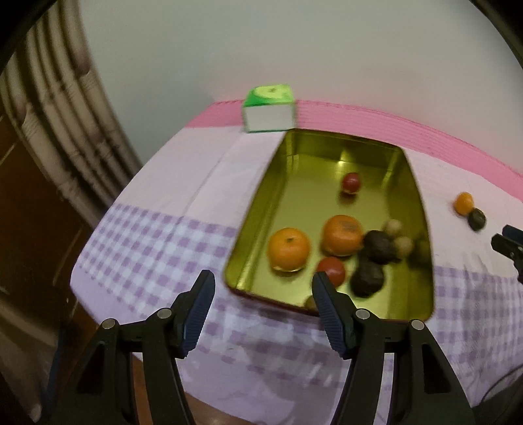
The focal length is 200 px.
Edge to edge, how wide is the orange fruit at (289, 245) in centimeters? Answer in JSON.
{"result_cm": 4}
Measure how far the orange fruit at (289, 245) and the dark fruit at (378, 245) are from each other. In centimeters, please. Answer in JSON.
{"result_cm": 9}
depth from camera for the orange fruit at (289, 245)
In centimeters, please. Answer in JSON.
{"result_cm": 18}
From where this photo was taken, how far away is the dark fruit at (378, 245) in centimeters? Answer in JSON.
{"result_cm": 17}
